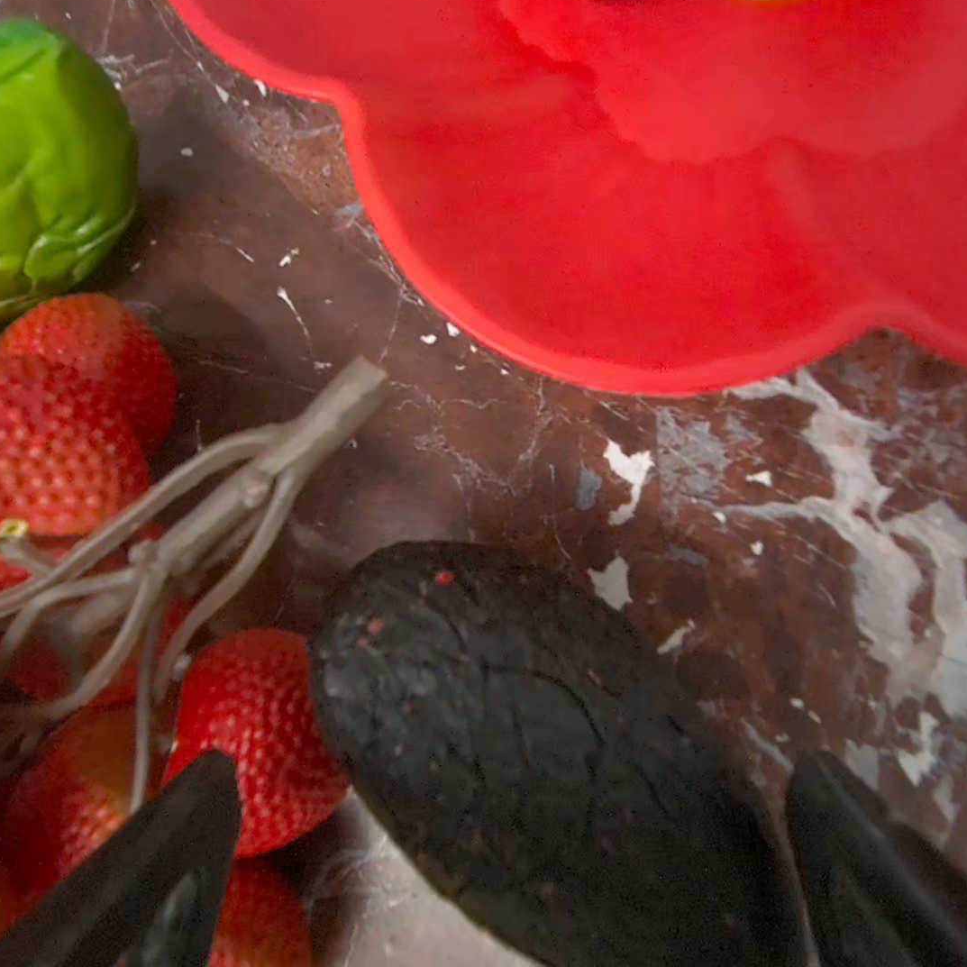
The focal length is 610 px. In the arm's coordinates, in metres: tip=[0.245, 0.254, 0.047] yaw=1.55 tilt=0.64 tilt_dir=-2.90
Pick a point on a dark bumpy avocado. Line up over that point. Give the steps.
Dark bumpy avocado: at (514, 728)
Spot straight below the gripper: (498, 778)
Error right in the image ~ 0.004 m
Error up in the image ~ 0.010 m
Image right, in the arm's axes = (cos(yaw), sin(yaw)) = (cos(1.55), sin(1.55)) = (0.021, 1.000)
Image up, in the arm's axes = (-sin(yaw), cos(yaw)) = (-1.000, 0.021)
Move = error right * image right + error up * image up = 0.004 * (0.021, 1.000) + 0.010 * (-1.000, 0.021) = (-0.010, 0.004) m
Target = tip + move = (0.245, 0.254) + (-0.010, 0.004) = (0.235, 0.258) m
Distance to move = sqrt((-0.010)**2 + 0.004**2) = 0.011 m
Lined up already (within 0.02 m)? 0.011 < 0.02, so yes
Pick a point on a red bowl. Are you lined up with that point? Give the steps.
Red bowl: at (700, 172)
Spot straight below the gripper: (498, 778)
Error right in the image ~ 0.039 m
Error up in the image ~ 0.109 m
Image right, in the arm's axes = (cos(yaw), sin(yaw)) = (cos(1.55), sin(1.55)) = (0.021, 1.000)
Image up, in the arm's axes = (-sin(yaw), cos(yaw)) = (-1.000, 0.021)
Move = error right * image right + error up * image up = 0.039 * (0.021, 1.000) + 0.109 * (-1.000, 0.021) = (-0.108, 0.041) m
Target = tip + move = (0.245, 0.254) + (-0.108, 0.041) = (0.137, 0.295) m
Distance to move = sqrt((-0.108)**2 + 0.041**2) = 0.116 m
Lined up (within 0.02 m)? 0.116 >= 0.02, so no
